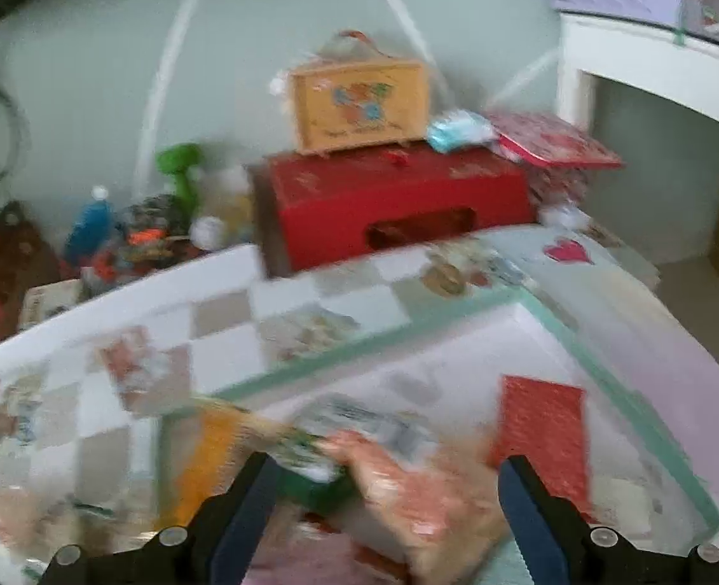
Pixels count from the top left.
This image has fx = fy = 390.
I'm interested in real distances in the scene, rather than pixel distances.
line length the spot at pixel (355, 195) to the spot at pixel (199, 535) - 41.5 centimetres
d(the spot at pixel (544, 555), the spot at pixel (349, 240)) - 41.2 centimetres
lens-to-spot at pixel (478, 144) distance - 56.2 centimetres
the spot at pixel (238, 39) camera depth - 50.1 centimetres
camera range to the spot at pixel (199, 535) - 6.6 centimetres
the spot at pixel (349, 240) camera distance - 45.6 centimetres
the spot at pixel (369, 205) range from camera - 45.3 centimetres
